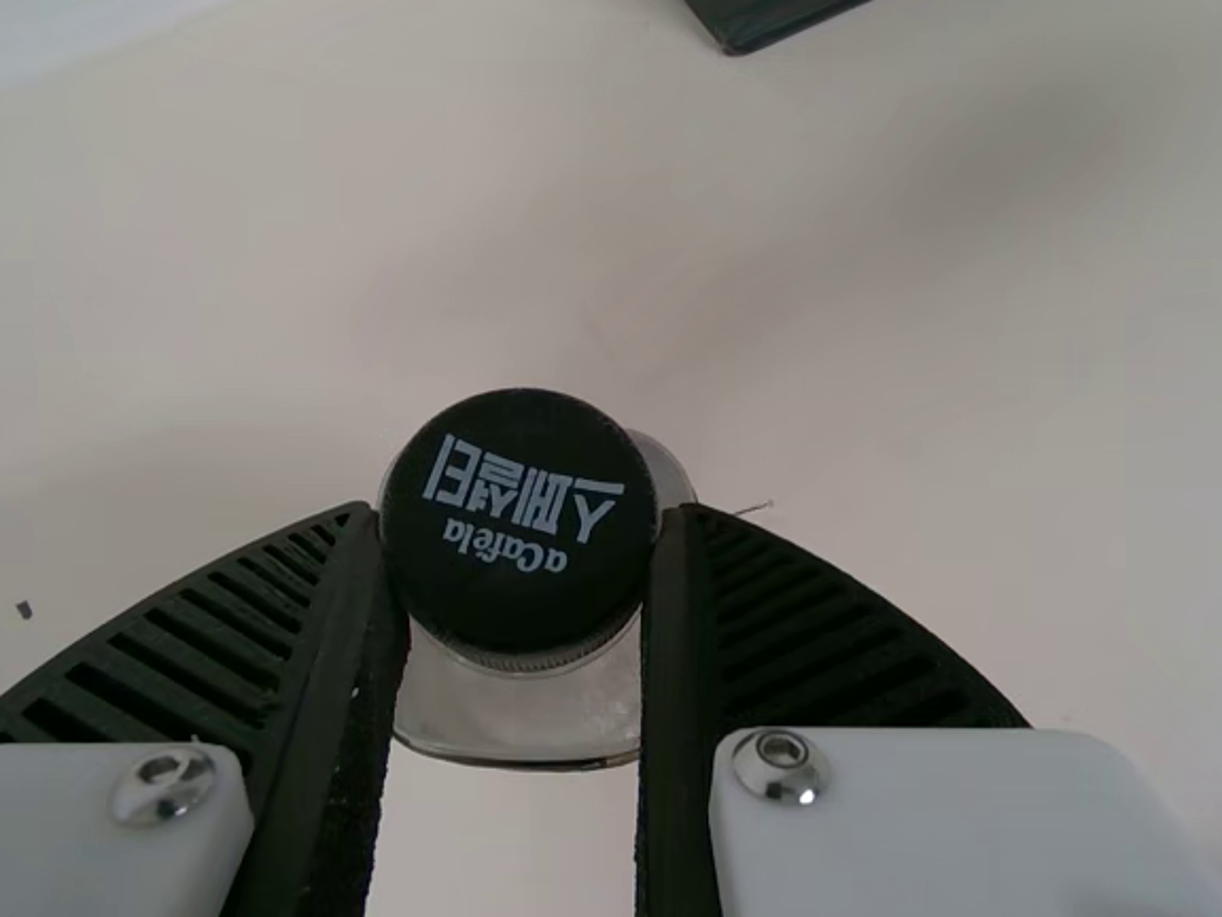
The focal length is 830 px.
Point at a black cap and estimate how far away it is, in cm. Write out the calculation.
Pixel: (518, 527)
Endpoints: (519, 389), (519, 669)
Size in pixels = 669 − 389 = 280 px
True size ≈ 4.0 cm
Depth = focal length × true size / size in pixels = 830 × 4.0 / 280 = 11.9 cm
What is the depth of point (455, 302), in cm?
33.3
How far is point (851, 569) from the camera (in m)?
0.307
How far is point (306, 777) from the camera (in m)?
0.076
